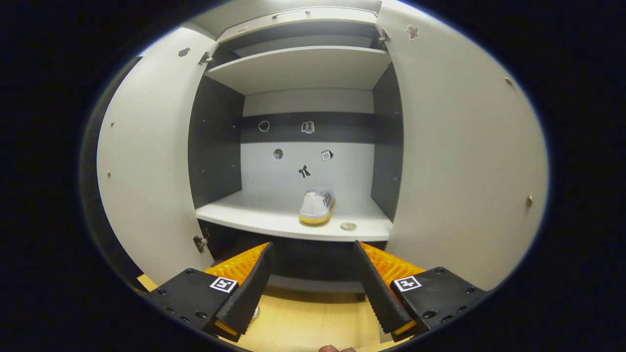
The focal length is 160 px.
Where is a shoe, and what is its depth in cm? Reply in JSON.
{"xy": [318, 202], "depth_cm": 29.0}
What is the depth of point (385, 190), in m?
0.362
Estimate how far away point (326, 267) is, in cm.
36.7
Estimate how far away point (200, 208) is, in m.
0.327
